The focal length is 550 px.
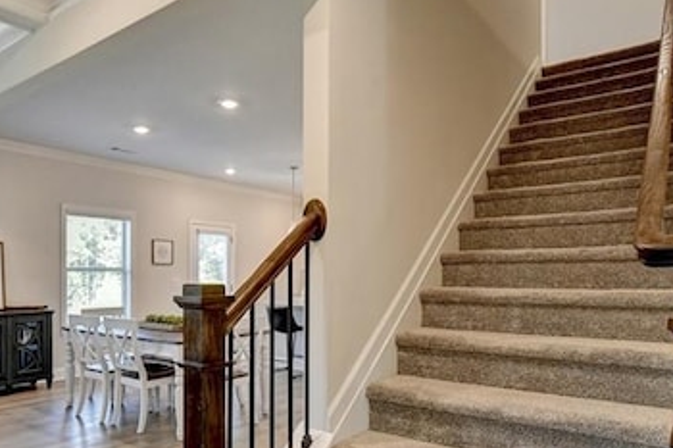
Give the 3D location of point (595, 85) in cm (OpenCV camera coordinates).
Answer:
(169, -90, 387)

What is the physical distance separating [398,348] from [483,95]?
174 centimetres

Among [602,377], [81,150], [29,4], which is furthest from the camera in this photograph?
[81,150]

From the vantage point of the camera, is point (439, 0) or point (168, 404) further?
point (168, 404)

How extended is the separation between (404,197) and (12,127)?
436 centimetres

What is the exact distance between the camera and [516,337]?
2209 millimetres

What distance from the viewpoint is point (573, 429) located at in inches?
66.1

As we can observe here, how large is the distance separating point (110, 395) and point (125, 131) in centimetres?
253

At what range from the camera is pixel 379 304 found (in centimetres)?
221

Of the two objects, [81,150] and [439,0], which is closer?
[439,0]

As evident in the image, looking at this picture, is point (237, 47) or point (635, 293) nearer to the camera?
point (635, 293)

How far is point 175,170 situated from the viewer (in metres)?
7.16

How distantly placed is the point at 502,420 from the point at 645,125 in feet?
7.04

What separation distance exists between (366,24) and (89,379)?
378cm

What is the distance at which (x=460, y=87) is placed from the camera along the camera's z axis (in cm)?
302

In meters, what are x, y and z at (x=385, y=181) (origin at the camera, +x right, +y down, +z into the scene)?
(0.19, -0.16, 2.27)

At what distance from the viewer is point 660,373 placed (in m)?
1.80

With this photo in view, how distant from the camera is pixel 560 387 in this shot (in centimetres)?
195

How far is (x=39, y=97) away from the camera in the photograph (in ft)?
13.7

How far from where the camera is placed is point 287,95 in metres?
4.32

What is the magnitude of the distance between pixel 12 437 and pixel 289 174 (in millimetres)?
4818

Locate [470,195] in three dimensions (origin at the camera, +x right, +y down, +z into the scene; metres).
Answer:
(0.71, -0.15, 3.07)

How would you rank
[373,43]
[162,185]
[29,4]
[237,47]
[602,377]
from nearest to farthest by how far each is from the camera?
1. [602,377]
2. [373,43]
3. [29,4]
4. [237,47]
5. [162,185]
